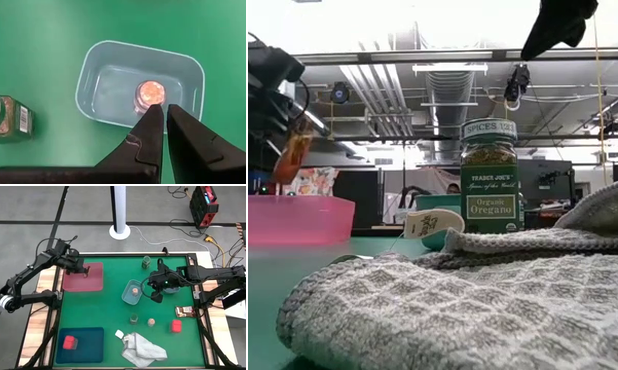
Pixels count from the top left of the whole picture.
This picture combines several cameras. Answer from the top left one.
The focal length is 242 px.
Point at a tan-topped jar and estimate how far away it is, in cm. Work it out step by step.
Location: (151, 92)
Endpoints: (135, 97), (165, 97)
Apparent size = 165 - 135 = 30 px
True size ≈ 3.8 cm
Distance = focal length * true size / apparent size = 242 * 3.8 / 30 = 30.7 cm
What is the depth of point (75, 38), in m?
0.38
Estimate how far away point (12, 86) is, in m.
0.34
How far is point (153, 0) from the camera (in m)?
0.42
